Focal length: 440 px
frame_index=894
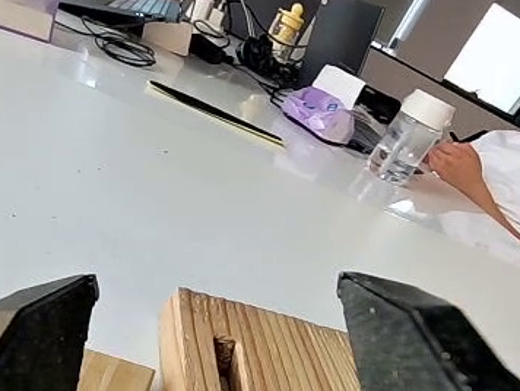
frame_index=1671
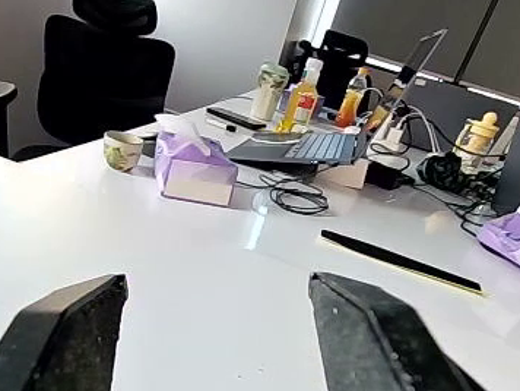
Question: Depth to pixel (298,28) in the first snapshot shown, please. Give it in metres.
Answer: Its depth is about 1.401 m.

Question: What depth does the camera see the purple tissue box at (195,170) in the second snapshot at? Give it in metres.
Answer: It's 0.573 m away.

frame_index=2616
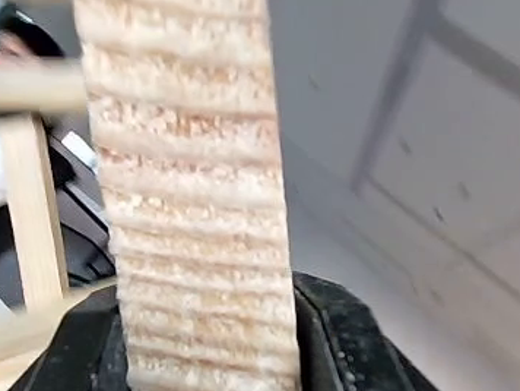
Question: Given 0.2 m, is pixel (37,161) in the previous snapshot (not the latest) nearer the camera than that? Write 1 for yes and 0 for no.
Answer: 0

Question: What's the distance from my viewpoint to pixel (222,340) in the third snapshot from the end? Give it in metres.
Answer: 0.194 m or so.

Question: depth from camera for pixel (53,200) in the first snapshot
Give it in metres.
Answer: Estimated at 0.276 m.

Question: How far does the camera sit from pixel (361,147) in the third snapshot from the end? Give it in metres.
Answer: Looks like 0.962 m.

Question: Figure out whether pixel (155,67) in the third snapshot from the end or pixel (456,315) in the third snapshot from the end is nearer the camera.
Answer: That's pixel (456,315) in the third snapshot from the end.

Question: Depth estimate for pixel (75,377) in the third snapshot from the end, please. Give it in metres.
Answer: 0.083 m, roughly.

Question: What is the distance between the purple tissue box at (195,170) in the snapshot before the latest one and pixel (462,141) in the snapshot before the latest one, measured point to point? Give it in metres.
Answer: The distance is about 0.968 m.

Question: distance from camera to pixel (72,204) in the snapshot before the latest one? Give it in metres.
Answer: About 0.465 m.

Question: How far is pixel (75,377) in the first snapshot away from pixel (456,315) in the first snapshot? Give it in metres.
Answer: 0.071 m or so.

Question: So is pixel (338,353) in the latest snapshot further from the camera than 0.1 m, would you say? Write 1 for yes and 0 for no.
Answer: 0

